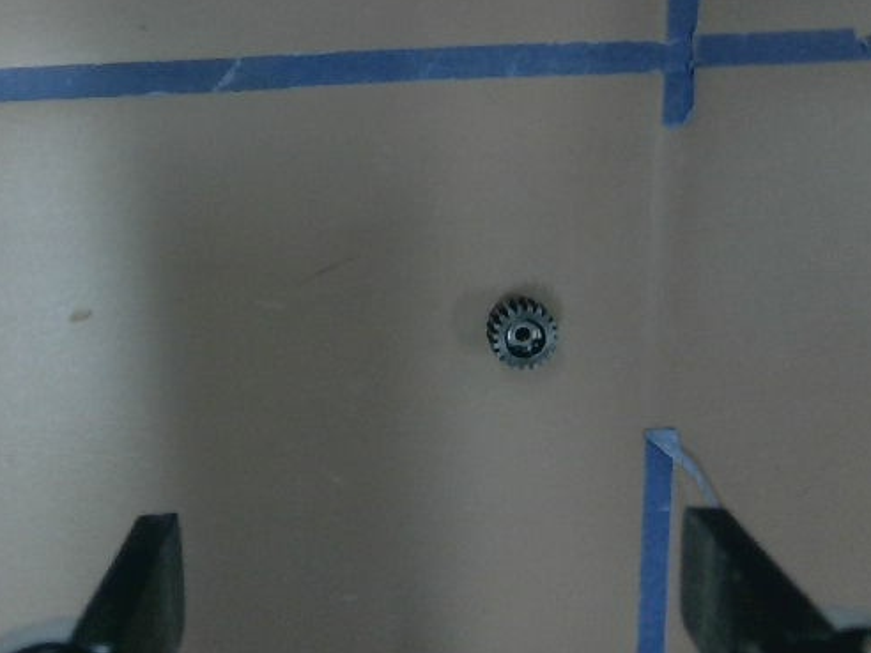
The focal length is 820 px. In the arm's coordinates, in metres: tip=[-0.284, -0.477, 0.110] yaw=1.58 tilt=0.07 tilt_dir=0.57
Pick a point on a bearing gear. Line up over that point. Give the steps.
Bearing gear: pixel (521, 326)
Going straight down, the gripper lands at: (389, 350)
Error right in the picture ≈ 0.042 m
Error up in the picture ≈ 0.008 m
Picture right, in the arm's axes = (cos(yaw), sin(yaw)) = (cos(1.58), sin(1.58)) = (-0.009, 1.000)
Picture up, in the arm's axes = (-sin(yaw), cos(yaw)) = (-1.000, -0.009)
Move = error right × picture right + error up × picture up = 0.042 × (-0.009, 1.000) + 0.008 × (-1.000, -0.009) = (-0.008, 0.042) m
New position = tip + move = (-0.284, -0.477) + (-0.008, 0.042) = (-0.292, -0.435) m
Length of the move = √((-0.008)² + 0.042²) = 0.043 m
Lined up before the move (within 0.02 m)? 0.043 ≥ 0.02, so no
